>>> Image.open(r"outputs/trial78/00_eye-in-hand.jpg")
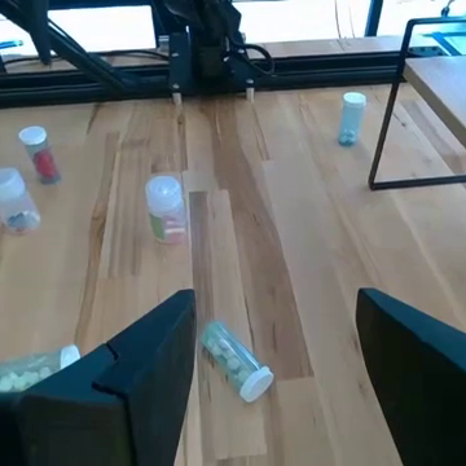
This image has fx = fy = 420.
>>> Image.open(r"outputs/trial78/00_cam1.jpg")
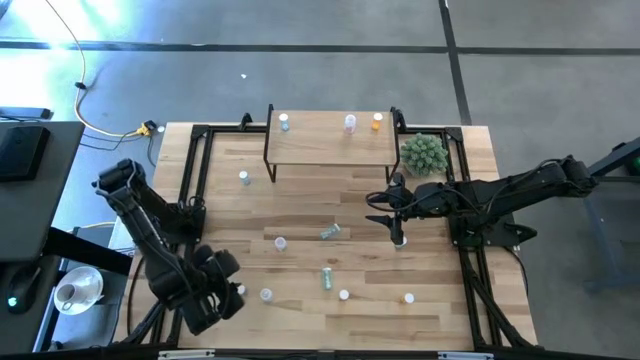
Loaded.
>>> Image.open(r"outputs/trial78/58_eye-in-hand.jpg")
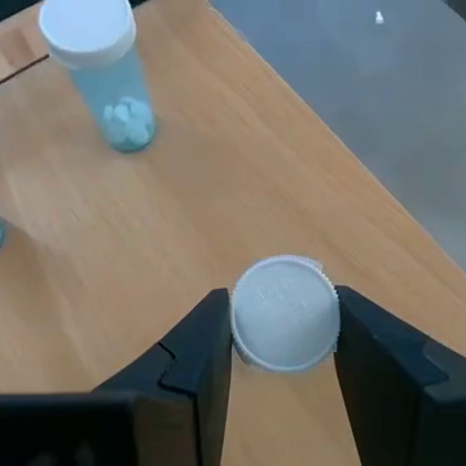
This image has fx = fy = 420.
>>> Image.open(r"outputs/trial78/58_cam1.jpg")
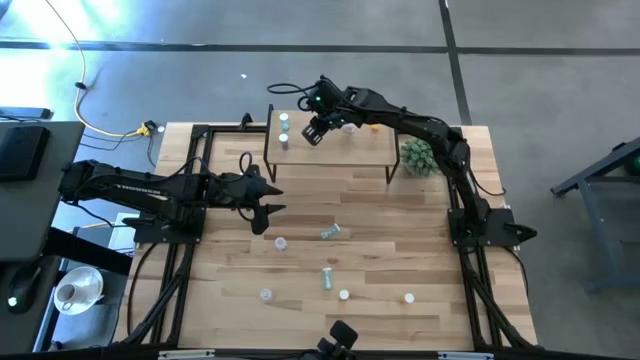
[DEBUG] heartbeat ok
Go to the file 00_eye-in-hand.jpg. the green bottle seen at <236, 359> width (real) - 24 mm.
